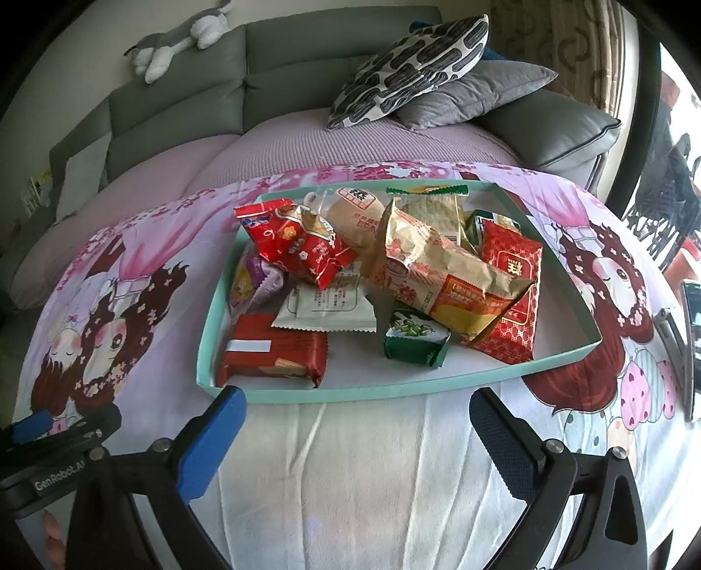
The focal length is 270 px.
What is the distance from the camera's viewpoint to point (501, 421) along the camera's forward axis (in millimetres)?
78

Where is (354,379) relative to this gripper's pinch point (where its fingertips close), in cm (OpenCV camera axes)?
(-0.2, 1.0, 4.6)

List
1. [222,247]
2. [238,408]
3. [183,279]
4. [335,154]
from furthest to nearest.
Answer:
1. [335,154]
2. [222,247]
3. [183,279]
4. [238,408]

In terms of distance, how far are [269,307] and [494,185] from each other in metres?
0.294

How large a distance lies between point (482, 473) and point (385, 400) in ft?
0.263

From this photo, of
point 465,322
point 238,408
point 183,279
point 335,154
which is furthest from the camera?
point 335,154

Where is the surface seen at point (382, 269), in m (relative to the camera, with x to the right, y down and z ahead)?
(0.016, -0.023, 0.156)

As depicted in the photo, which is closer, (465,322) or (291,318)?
(465,322)

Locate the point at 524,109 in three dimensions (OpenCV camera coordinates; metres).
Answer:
(0.372, -0.439, 0.382)

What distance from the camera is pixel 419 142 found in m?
0.427

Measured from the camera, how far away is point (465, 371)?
0.564 ft

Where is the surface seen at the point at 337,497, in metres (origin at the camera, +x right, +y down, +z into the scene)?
(-0.011, 0.110, 0.129)

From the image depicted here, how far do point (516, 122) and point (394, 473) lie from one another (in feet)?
2.168

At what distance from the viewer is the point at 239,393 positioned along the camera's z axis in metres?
0.098

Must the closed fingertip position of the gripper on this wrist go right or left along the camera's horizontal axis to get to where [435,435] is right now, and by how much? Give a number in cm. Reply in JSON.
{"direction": "right", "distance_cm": 4.8}

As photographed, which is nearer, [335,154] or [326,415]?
[326,415]

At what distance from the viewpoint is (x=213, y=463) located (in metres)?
0.072

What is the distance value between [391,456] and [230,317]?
0.158 metres

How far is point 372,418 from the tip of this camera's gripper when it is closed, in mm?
44

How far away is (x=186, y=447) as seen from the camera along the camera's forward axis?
0.062 m

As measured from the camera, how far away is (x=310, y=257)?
0.555 ft

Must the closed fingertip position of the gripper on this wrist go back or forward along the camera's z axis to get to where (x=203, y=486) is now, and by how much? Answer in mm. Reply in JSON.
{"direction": "back", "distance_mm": 67}

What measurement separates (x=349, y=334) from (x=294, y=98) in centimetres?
93.7

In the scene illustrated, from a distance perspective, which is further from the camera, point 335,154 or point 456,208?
point 335,154

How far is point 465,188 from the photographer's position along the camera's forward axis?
18.7 cm

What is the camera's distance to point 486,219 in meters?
0.214

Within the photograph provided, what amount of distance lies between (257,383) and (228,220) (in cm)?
23.9
